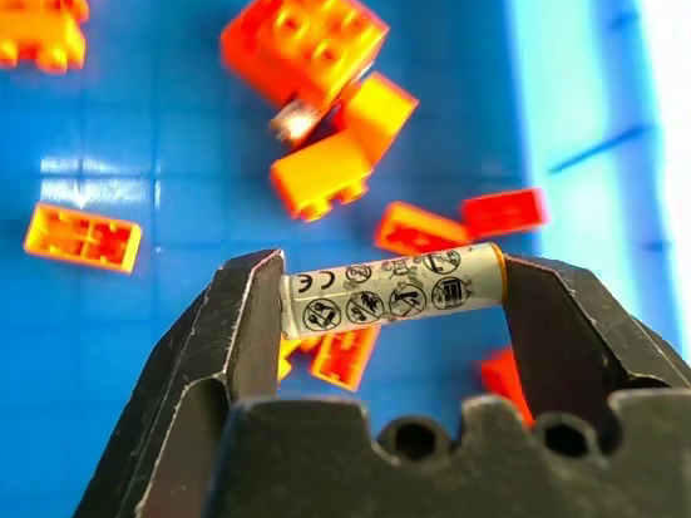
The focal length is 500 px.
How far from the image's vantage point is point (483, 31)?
219mm

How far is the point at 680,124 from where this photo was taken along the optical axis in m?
0.242

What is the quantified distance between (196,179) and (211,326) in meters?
0.121

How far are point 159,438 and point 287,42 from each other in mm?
135

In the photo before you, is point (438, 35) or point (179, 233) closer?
point (179, 233)

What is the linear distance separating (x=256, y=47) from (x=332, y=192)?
56mm

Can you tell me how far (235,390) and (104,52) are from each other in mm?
166

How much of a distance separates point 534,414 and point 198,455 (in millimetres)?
63

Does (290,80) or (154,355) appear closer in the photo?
(154,355)

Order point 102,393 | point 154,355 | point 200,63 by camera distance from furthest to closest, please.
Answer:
point 200,63
point 102,393
point 154,355

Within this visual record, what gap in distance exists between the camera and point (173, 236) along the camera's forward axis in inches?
6.92

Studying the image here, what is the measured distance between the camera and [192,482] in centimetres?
6.3

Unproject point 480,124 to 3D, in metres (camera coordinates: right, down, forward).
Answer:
(0.058, -0.058, 0.211)

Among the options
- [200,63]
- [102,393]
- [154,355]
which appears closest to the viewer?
[154,355]

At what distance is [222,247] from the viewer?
179 mm

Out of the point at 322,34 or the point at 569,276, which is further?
the point at 322,34

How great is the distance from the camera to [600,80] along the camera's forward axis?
0.177 meters

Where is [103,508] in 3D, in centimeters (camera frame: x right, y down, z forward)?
(-2.8, 2.9, 5.8)

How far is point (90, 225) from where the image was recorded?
0.160m

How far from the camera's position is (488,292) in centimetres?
10.6

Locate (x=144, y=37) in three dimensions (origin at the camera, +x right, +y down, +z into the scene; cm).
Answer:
(-7.6, -8.4, 18.7)

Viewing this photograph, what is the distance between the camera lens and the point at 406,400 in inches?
7.21

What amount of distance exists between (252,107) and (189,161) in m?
0.033
